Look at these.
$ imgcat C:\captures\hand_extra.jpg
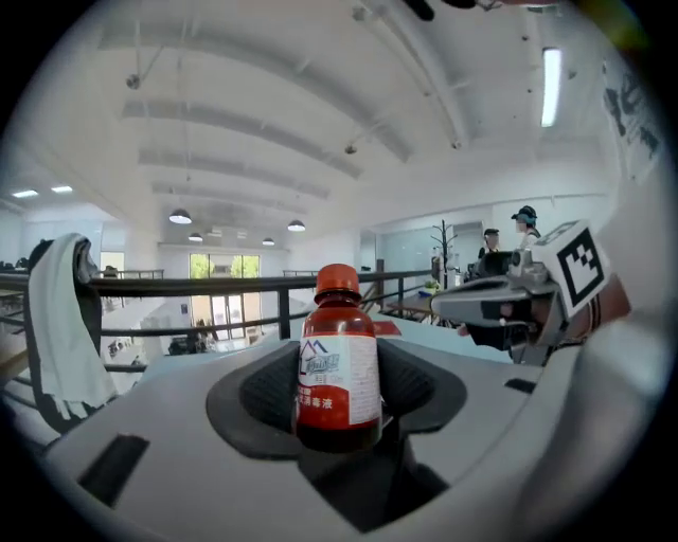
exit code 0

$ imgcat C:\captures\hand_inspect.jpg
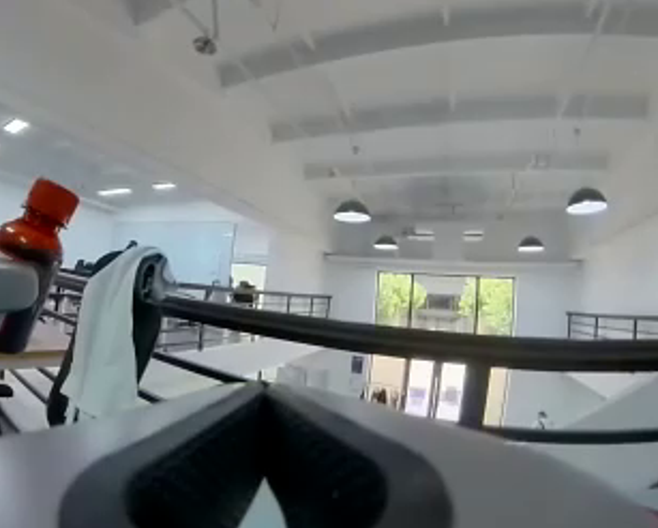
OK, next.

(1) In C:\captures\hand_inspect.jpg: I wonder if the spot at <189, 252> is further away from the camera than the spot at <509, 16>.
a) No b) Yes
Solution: b) Yes
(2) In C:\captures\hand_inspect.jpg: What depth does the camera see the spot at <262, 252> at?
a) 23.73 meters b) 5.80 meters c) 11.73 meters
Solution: b) 5.80 meters
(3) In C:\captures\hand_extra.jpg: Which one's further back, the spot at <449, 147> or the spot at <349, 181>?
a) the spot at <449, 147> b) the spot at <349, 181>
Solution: b) the spot at <349, 181>
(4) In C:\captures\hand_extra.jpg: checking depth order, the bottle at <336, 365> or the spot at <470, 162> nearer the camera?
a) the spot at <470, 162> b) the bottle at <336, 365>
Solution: b) the bottle at <336, 365>
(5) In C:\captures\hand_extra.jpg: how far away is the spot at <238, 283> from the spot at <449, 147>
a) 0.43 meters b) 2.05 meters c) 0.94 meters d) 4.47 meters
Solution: d) 4.47 meters
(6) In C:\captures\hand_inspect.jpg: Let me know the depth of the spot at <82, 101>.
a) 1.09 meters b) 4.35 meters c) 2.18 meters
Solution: c) 2.18 meters
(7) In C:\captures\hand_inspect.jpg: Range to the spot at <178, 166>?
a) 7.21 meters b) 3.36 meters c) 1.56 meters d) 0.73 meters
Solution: b) 3.36 meters
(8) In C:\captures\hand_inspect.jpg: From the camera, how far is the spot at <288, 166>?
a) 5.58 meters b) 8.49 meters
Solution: a) 5.58 meters
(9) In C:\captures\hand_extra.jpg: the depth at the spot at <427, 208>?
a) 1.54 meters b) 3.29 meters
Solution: b) 3.29 meters
